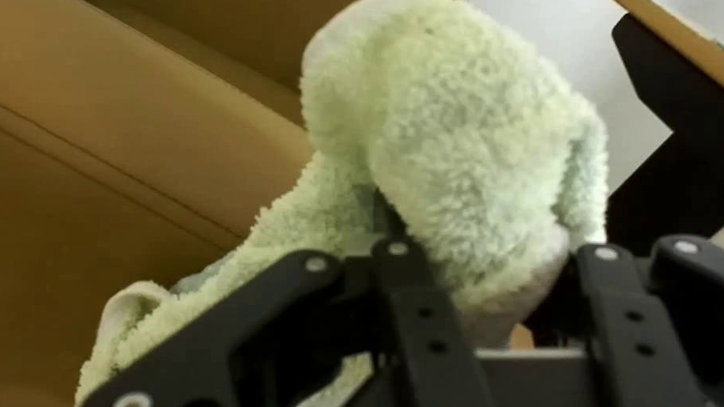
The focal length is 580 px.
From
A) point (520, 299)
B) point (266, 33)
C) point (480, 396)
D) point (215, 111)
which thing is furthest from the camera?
point (266, 33)

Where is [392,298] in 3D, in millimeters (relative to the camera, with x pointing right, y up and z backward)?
(5, -17, -103)

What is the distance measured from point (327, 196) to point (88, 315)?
0.132m

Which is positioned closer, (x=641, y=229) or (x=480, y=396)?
(x=480, y=396)

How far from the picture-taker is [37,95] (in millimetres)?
205

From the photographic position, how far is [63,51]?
0.227 meters

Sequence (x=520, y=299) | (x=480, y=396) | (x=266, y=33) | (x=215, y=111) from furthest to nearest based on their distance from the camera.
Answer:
(x=266, y=33) → (x=215, y=111) → (x=520, y=299) → (x=480, y=396)

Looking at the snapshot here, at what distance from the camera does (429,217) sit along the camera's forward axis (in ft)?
0.422

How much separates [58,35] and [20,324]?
11.9cm

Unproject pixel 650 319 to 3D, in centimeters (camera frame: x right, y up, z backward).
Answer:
(4.7, -1.9, -10.0)

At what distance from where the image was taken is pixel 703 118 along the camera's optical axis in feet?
1.584

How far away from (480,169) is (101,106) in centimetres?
15.8

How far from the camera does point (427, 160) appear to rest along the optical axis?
12.8cm

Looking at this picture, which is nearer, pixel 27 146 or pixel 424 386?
pixel 424 386

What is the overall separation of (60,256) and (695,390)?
0.205m

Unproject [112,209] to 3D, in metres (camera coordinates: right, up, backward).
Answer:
(-0.092, -0.002, -0.209)

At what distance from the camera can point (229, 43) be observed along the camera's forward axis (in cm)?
85.8

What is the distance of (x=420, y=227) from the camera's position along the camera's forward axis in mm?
131

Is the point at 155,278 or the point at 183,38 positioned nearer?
the point at 155,278

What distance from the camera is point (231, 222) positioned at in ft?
0.718

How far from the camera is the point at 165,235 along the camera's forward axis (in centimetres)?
21.4

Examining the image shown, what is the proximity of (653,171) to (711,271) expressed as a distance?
459 millimetres

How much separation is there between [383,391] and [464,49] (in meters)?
0.075
